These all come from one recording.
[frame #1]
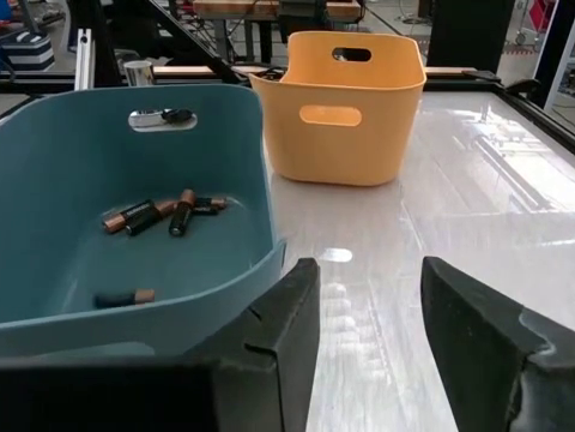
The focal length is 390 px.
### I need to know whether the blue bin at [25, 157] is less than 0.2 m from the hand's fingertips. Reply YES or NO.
NO

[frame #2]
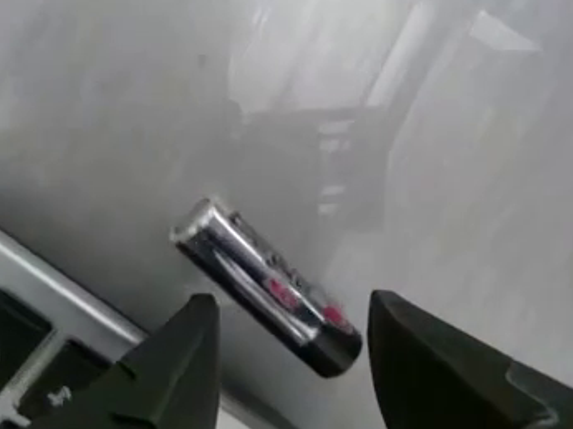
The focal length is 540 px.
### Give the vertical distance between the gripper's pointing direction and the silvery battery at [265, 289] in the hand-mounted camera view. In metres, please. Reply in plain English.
Estimate: 0.009 m up.

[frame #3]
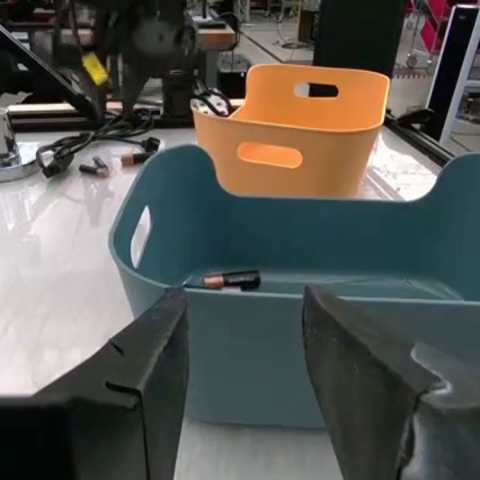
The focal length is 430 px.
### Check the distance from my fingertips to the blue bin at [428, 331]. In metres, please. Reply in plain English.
I'd put it at 0.115 m.

